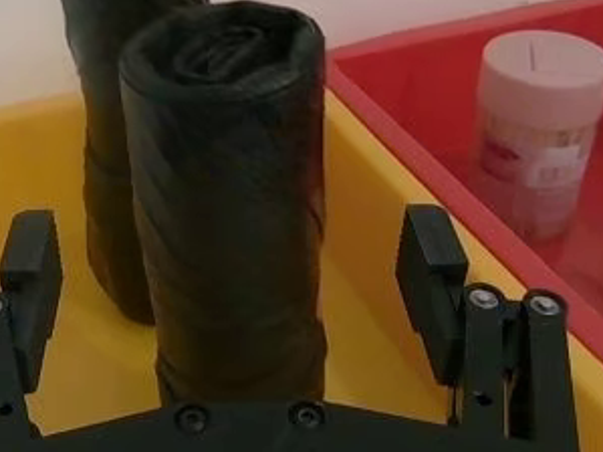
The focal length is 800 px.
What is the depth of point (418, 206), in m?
0.174
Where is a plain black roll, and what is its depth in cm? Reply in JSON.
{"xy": [220, 83], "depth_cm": 16.0}
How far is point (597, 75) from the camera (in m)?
0.321
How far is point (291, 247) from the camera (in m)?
0.182
